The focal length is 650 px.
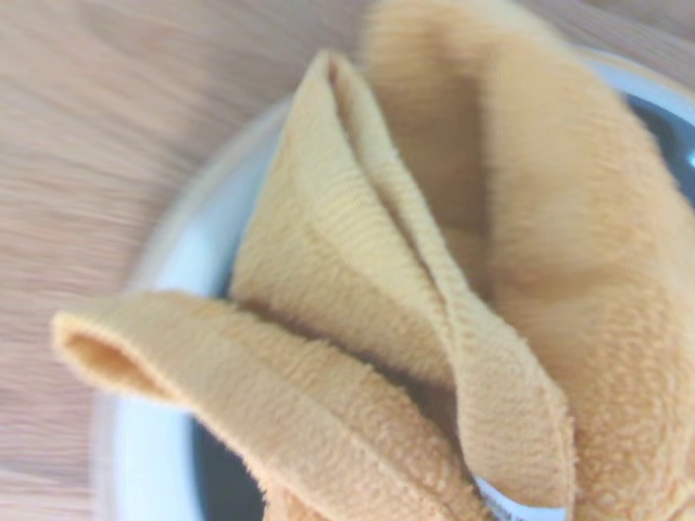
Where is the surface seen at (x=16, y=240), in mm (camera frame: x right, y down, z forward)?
(-105, -7, 204)

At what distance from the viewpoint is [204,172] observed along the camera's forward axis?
20.9 centimetres

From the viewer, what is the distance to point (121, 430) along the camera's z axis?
197mm

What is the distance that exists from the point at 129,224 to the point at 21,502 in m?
0.093

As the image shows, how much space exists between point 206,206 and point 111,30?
6.4 centimetres

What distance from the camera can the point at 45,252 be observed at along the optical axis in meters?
0.205

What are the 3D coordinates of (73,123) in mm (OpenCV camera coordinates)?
(-89, -44, 206)

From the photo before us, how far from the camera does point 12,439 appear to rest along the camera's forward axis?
0.671 ft

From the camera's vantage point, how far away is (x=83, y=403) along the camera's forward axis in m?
0.208

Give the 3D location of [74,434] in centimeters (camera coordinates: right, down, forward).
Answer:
(-8.9, 5.4, 20.8)

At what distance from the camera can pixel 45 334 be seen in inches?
8.10

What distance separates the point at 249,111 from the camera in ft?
0.700

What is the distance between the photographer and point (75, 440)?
0.208 m

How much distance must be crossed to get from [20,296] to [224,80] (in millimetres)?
93

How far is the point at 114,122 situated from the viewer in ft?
0.681

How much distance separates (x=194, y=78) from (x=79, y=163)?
4.5 centimetres

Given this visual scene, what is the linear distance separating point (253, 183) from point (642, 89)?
5.16 inches

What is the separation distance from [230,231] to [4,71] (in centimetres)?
8.6
